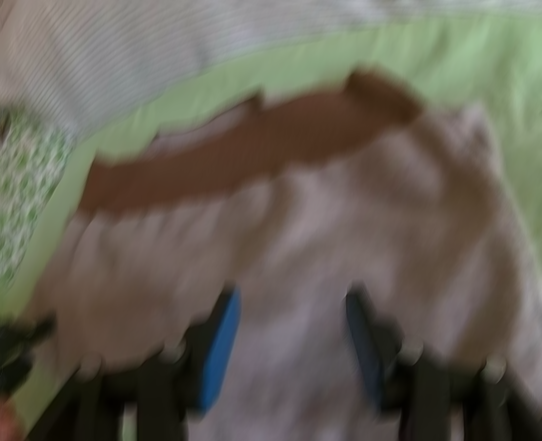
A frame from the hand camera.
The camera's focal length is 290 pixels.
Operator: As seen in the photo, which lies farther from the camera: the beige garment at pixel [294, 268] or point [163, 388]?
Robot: The beige garment at pixel [294, 268]
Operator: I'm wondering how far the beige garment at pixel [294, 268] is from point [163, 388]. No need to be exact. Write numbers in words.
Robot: One hundred seven millimetres
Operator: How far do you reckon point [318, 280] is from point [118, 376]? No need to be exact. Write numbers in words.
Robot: One hundred nine millimetres
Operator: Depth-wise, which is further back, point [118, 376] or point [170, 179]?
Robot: Point [170, 179]
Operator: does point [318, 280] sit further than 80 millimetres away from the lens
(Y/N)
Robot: Y
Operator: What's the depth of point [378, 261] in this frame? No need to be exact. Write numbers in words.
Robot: One hundred forty-seven millimetres
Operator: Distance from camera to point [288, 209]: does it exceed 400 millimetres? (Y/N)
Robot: N
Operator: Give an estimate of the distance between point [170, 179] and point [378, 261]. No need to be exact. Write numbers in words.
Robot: Two hundred six millimetres
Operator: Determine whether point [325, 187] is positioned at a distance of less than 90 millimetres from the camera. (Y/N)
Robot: N
